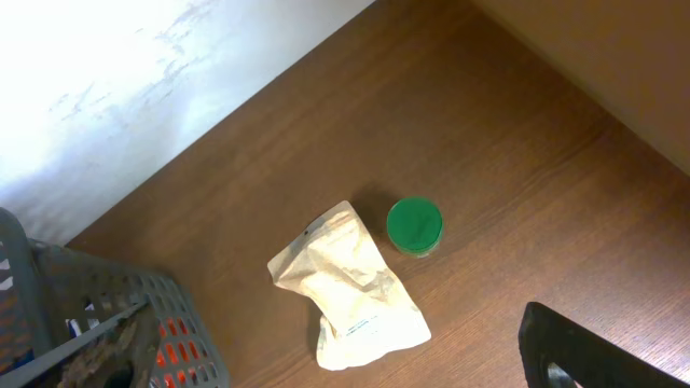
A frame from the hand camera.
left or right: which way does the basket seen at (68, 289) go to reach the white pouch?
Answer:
Right
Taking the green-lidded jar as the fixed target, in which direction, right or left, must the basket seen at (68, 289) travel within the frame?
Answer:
Right
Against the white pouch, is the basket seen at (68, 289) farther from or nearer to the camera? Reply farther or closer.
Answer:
Closer
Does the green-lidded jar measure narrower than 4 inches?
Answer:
Yes
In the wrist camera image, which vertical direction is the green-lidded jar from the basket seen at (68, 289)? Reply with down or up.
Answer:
Up
